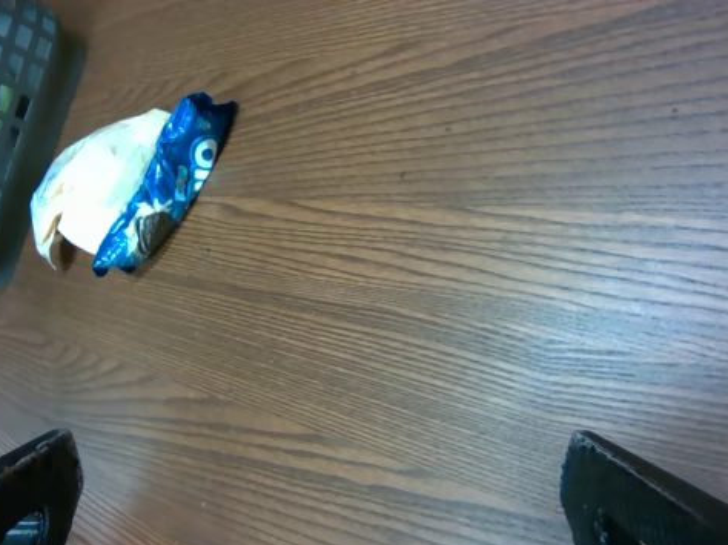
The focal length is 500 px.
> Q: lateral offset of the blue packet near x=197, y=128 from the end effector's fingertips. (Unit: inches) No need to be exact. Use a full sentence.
The left/right gap between the gripper fingers and the blue packet near x=197, y=128 measures 4 in left.
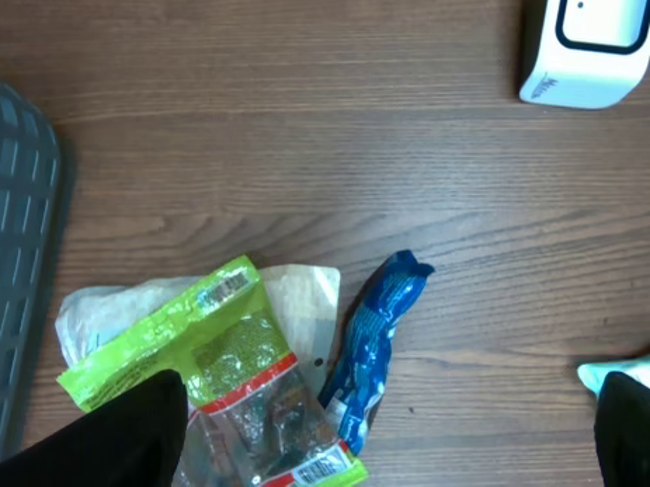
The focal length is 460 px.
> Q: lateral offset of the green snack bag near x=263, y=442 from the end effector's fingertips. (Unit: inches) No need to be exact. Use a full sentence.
The left/right gap between the gripper fingers and the green snack bag near x=263, y=442 measures 3 in left.
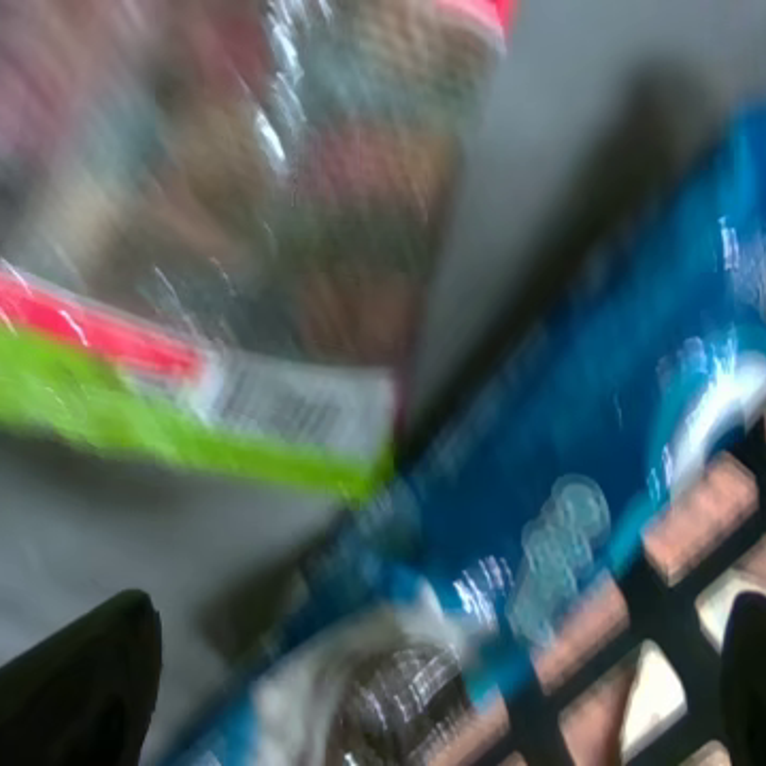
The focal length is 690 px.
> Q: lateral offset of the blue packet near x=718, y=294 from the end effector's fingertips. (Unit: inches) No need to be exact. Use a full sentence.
The left/right gap between the gripper fingers and the blue packet near x=718, y=294 measures 2 in right.
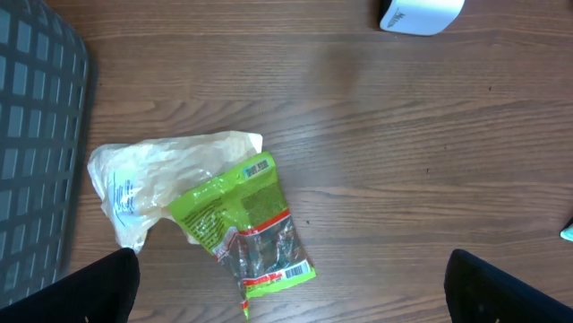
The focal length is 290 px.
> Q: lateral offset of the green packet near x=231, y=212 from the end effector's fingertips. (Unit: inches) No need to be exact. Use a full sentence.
The left/right gap between the gripper fingers and the green packet near x=231, y=212 measures 3 in left.
